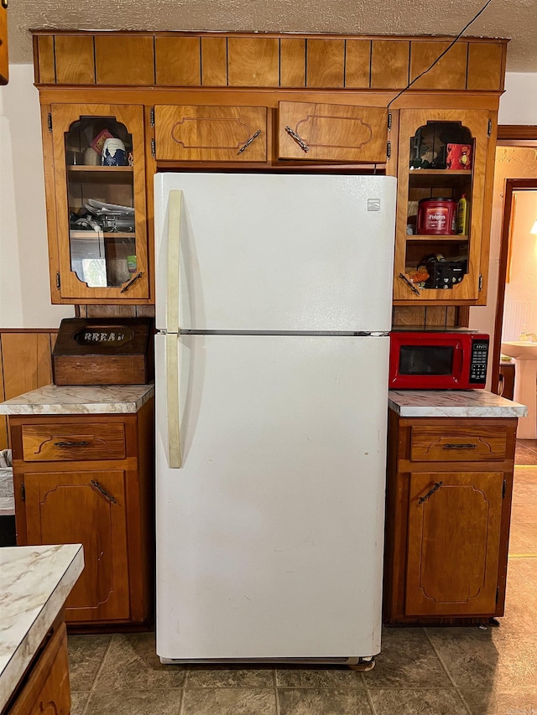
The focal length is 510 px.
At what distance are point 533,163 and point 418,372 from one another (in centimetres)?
264

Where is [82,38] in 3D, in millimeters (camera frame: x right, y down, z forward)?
(-716, -1228, 1977)

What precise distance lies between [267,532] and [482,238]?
1478 mm

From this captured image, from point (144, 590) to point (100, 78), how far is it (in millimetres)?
1977

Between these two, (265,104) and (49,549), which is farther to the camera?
(265,104)

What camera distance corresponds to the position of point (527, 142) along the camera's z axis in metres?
2.49

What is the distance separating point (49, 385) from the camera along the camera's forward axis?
2.12 metres

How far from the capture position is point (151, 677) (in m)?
1.76

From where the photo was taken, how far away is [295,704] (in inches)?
65.0

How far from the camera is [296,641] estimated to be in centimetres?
172

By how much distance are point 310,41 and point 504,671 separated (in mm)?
2446

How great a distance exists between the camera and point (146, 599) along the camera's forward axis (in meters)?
1.96

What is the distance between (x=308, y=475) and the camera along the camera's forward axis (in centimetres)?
166

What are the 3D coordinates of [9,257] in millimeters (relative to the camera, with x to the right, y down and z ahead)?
(-1191, -459, 2361)

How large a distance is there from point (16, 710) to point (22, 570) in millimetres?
187

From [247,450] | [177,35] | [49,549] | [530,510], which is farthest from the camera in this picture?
[530,510]

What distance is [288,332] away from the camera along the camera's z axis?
1.60m

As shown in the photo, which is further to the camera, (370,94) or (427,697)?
(370,94)

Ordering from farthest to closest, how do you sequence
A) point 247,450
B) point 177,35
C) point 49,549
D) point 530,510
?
1. point 530,510
2. point 177,35
3. point 247,450
4. point 49,549

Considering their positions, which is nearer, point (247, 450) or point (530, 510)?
point (247, 450)

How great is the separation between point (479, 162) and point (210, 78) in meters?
1.13

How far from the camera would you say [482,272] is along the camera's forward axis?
7.07 feet

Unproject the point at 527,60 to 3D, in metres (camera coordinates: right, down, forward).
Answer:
(1.13, -1.30, 2.24)
